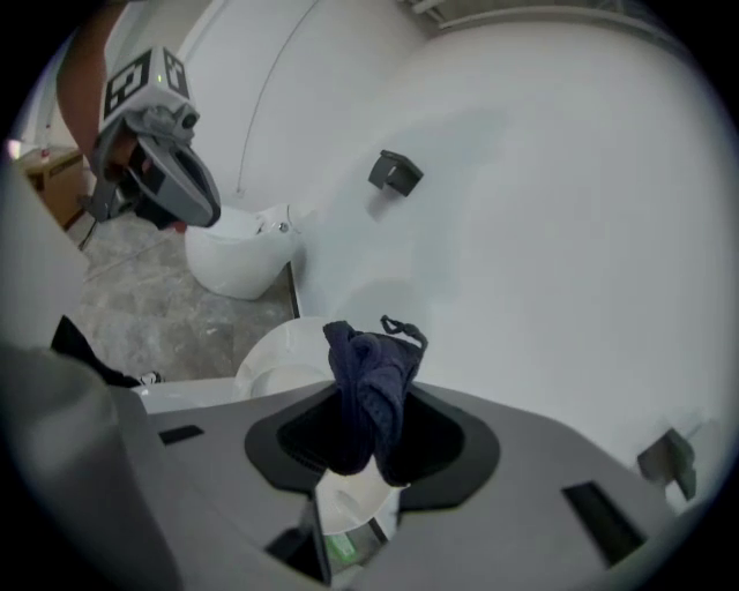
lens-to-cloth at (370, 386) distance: 8.1 cm
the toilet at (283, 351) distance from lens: 26.4 cm
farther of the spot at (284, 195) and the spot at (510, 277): the spot at (284, 195)
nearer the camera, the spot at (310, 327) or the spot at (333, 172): the spot at (310, 327)
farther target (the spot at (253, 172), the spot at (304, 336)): the spot at (253, 172)
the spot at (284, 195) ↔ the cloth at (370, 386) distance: 179.2 cm
